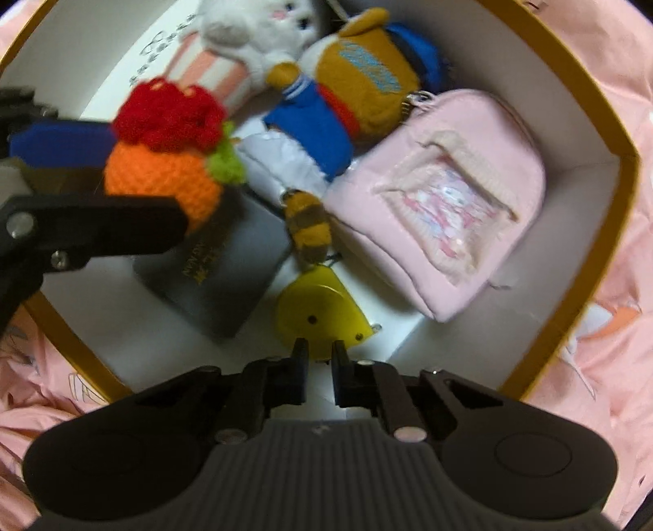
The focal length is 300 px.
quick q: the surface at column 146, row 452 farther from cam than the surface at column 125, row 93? no
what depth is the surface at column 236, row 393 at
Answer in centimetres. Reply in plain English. The depth of the surface at column 236, row 393 is 7.0 cm.
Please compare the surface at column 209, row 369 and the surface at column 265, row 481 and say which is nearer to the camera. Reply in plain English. In the depth comparison of the surface at column 209, row 369 and the surface at column 265, row 481, the closer one is the surface at column 265, row 481.
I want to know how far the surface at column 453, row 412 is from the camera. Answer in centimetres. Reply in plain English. The depth of the surface at column 453, row 412 is 6.1 cm.
